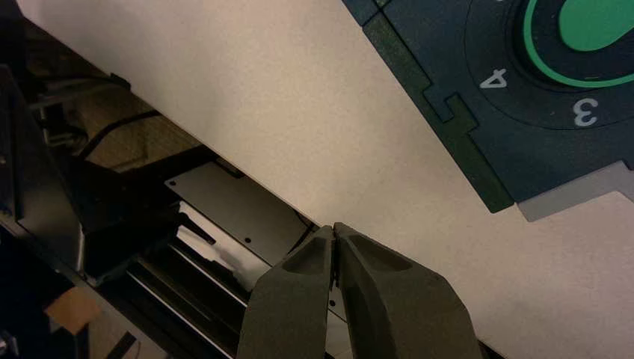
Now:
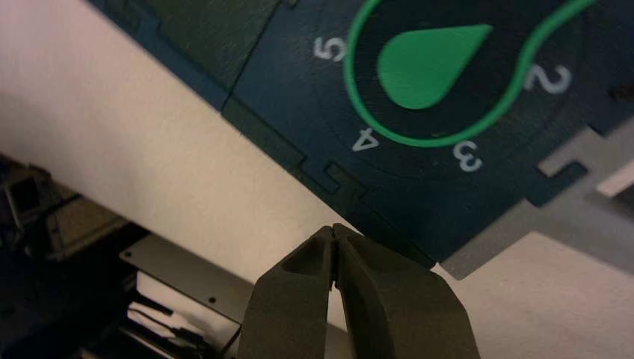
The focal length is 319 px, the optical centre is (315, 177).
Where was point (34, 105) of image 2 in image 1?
[131, 14]
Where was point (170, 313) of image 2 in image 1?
[213, 241]
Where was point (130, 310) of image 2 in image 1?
[179, 230]
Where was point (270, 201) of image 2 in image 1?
[353, 142]
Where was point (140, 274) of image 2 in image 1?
[182, 203]
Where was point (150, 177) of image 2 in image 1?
[234, 103]
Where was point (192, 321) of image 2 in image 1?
[224, 256]
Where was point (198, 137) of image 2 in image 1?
[295, 69]
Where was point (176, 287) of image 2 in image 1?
[215, 222]
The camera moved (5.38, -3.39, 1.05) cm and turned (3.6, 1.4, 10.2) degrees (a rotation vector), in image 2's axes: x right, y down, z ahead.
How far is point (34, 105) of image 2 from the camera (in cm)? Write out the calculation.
Same point in image 1: (131, 14)
Lens distortion: small
Corrected for the turn = (131, 14) rotated by (-3.6, -1.4, -10.2) degrees = (101, 71)
Parallax in x = 101 - 34 = 67 px
Pixels from centre = 101 - 315 = -214 px
Depth = (focal length * move right - pixels from centre * move ahead) / parallax = (319 * 5.38 - (-214) * 1.05) / 67 = (1716.22 - (-224.7)) / 67 = 1940.92 / 67 = 29.0 cm
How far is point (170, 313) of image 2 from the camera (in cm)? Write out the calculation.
Same point in image 1: (213, 241)
Lens distortion: small
Corrected for the turn = (213, 241) rotated by (-3.6, -1.4, -10.2) degrees = (218, 281)
Parallax in x = 218 - 170 = 48 px
Pixels from centre = 218 - 315 = -97 px
Depth = (focal length * move right - pixels from centre * move ahead) / parallax = (319 * 5.38 - (-97) * 1.05) / 48 = (1716.22 - (-101.85)) / 48 = 1818.07 / 48 = 37.9 cm
